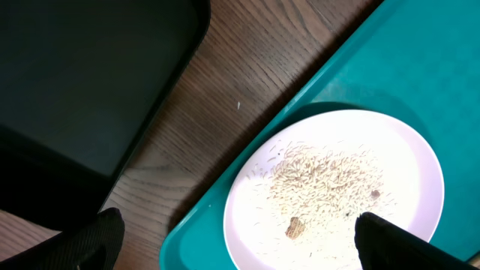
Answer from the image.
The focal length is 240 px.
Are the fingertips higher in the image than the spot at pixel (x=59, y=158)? No.
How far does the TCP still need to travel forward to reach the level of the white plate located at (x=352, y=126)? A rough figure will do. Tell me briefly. 11 cm more.
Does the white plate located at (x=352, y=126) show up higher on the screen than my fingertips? Yes.
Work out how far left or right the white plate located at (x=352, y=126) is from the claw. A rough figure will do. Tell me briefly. Just about 9 cm right.
